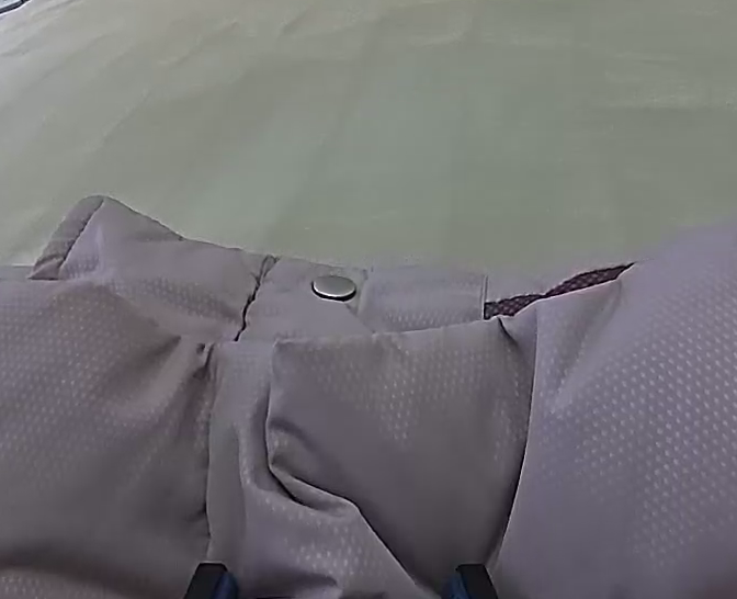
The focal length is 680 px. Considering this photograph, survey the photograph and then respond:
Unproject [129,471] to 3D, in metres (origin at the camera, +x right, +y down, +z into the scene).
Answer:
(-0.045, 0.031, 0.120)

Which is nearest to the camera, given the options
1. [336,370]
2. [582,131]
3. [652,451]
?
[652,451]

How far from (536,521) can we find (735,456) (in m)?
0.034

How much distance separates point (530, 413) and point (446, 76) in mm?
262

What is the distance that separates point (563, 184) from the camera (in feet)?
0.811

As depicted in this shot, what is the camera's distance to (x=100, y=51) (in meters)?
0.482

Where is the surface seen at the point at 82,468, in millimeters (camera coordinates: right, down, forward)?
(-54, 30, 118)

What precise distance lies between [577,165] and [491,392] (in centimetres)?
16.6

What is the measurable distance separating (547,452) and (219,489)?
59 mm

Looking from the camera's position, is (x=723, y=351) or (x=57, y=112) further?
(x=57, y=112)

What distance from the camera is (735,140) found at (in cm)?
27.1

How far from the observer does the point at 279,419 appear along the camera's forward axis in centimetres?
11.9

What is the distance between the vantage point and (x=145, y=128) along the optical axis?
33.5 centimetres

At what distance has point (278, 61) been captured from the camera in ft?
1.263

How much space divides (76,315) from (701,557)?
0.125 m

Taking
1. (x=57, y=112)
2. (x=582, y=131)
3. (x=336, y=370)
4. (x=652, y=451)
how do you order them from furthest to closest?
(x=57, y=112)
(x=582, y=131)
(x=336, y=370)
(x=652, y=451)

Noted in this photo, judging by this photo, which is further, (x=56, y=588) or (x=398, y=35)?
(x=398, y=35)

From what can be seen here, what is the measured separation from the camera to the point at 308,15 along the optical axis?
1.514 feet

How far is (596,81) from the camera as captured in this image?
0.325 m

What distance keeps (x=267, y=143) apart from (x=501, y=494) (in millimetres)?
225

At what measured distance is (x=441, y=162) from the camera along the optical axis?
0.880 ft

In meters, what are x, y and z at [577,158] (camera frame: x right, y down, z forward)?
(0.083, -0.059, 0.263)

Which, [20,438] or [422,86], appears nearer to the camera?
[20,438]
